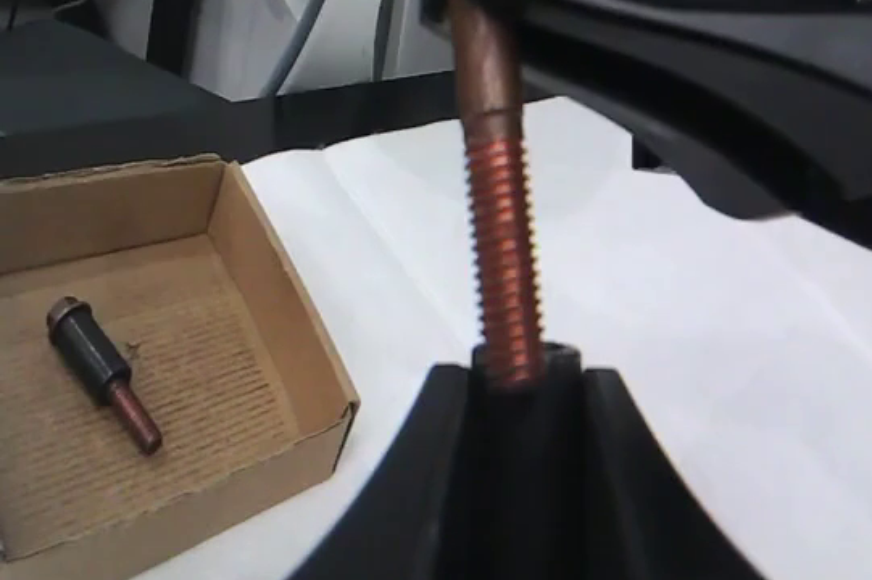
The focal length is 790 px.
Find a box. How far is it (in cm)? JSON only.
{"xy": [244, 306], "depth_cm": 41.3}
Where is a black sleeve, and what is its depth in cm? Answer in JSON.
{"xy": [526, 484], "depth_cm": 9.9}
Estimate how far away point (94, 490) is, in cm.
31.6
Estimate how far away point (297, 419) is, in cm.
37.3
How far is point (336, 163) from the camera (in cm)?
53.7
